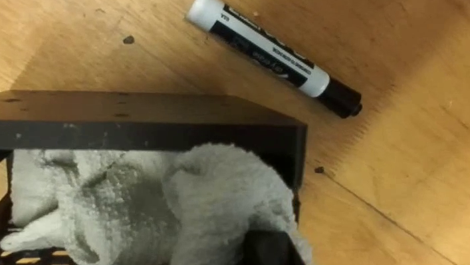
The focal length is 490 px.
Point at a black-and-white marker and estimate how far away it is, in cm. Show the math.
Location: (274, 54)
Edge pixels: (193, 3), (361, 109)
Apparent size = √((361 − 193)² + (109 − 3)²) = 199 px
Real size ≈ 11.8 cm
Depth = focal length × real size / apparent size = 490 × 11.8 / 199 = 29.1 cm
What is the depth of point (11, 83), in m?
0.29
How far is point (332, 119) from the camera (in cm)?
31.2
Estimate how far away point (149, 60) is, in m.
0.29
